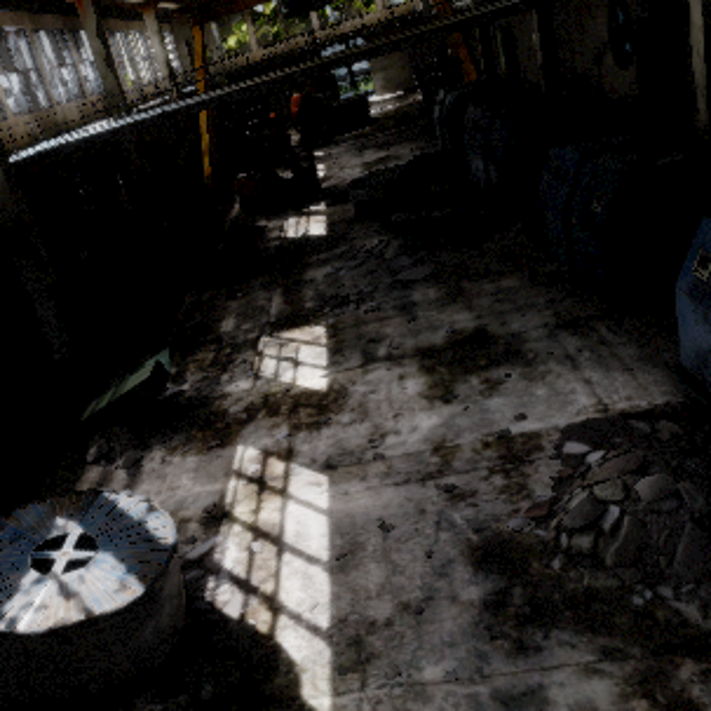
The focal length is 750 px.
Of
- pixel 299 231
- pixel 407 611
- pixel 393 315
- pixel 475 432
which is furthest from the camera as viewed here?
pixel 299 231

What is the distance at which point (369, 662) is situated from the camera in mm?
6071

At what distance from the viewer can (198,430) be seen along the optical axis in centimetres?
1060

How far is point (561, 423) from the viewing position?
8856 millimetres

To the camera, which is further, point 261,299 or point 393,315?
point 261,299

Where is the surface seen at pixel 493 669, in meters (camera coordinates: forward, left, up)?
(5.83, -0.99, -2.36)

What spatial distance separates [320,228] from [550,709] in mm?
16141

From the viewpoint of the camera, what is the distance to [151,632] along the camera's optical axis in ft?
20.1

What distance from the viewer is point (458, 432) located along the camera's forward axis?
29.9ft

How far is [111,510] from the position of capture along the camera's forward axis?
706 centimetres

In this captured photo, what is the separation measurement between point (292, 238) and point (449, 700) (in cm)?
1574

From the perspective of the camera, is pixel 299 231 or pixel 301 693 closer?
pixel 301 693

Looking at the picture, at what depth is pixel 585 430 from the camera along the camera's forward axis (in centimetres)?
862

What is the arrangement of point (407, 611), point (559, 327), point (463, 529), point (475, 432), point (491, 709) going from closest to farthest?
point (491, 709), point (407, 611), point (463, 529), point (475, 432), point (559, 327)

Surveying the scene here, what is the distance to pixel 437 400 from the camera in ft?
32.7

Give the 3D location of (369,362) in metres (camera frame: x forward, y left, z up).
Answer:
(11.52, -0.14, -0.12)

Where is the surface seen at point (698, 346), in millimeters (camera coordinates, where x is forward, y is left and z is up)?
(8770, -3525, 83)

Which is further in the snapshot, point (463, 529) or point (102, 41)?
point (102, 41)

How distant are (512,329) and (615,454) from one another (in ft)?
13.7

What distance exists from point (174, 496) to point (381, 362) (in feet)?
12.7

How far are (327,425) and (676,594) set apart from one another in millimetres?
4726

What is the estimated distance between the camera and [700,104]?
13.8m

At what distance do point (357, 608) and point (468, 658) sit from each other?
3.58ft
